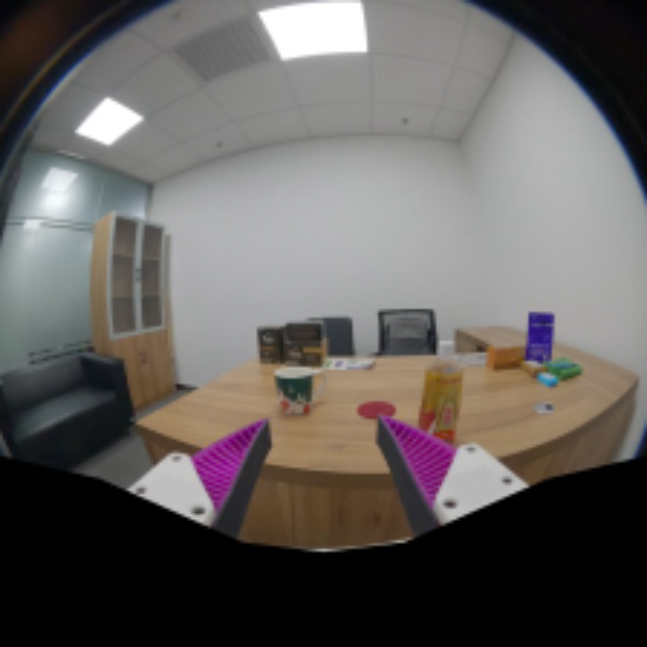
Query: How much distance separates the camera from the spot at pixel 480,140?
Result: 130.8 centimeters
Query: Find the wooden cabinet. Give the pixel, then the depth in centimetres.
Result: 131,298, 188.5 centimeters
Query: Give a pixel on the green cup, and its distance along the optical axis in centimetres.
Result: 296,388, 53.0 centimeters
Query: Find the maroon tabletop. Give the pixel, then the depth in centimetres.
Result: not found
